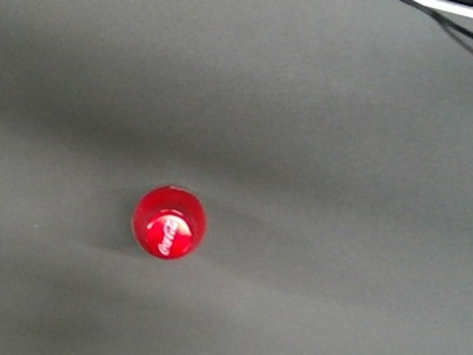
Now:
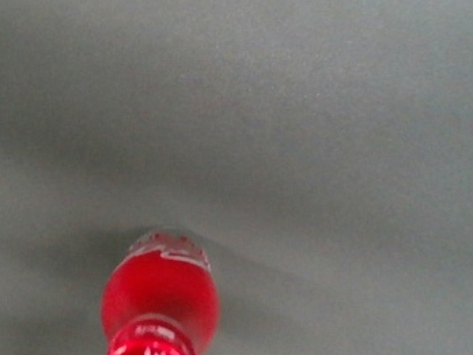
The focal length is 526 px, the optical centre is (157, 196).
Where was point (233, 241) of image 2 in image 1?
[216, 195]
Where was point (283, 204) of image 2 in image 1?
[251, 169]
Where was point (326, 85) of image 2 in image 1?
[281, 84]
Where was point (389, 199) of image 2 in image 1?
[325, 164]
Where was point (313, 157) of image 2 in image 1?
[272, 135]
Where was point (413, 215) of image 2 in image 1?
[343, 176]
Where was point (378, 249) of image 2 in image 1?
[318, 200]
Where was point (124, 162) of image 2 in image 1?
[138, 139]
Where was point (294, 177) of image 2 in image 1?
[258, 149]
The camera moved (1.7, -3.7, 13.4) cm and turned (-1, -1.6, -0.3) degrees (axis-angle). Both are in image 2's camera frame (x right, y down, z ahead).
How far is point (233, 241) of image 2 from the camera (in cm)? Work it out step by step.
Same point in image 1: (216, 195)
Lens distortion: small
With the camera's turn undone = (216, 195) rotated by (1, 1.6, 0.3) degrees = (231, 186)
Parallax in y = 186 - 241 = -55 px
Pixels from centre = 186 - 196 = -10 px
Depth = (focal length * move down - pixels from centre * move ahead) / parallax = (526 * (-3.7) - (-10) * 13.4) / (-55) = (-1946.2 - (-134)) / (-55) = -1812.2 / (-55) = 32.9 cm
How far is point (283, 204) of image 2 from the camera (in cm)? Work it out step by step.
Same point in image 1: (251, 169)
Lens distortion: small
With the camera's turn undone = (251, 169) rotated by (1, 1.6, 0.3) degrees = (267, 160)
Parallax in y = 160 - 204 = -44 px
Pixels from centre = 160 - 196 = -36 px
Depth = (focal length * move down - pixels from centre * move ahead) / parallax = (526 * (-3.7) - (-36) * 13.4) / (-44) = (-1946.2 - (-482.4)) / (-44) = -1463.8 / (-44) = 33.3 cm
